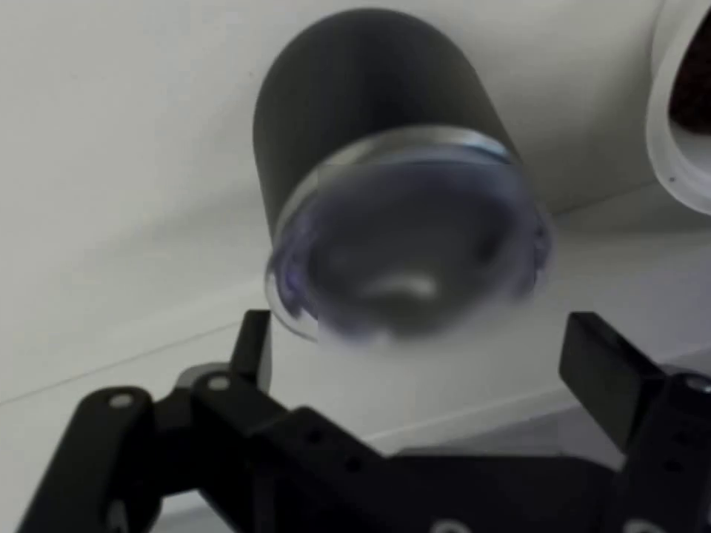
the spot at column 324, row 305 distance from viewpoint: 6.6 inches.
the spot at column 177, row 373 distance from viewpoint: 13.9 inches.
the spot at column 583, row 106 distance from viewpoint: 10.6 inches.
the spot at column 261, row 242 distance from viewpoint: 11.7 inches.
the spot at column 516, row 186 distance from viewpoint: 5.7 inches.
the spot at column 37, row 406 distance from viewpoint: 14.3 inches.
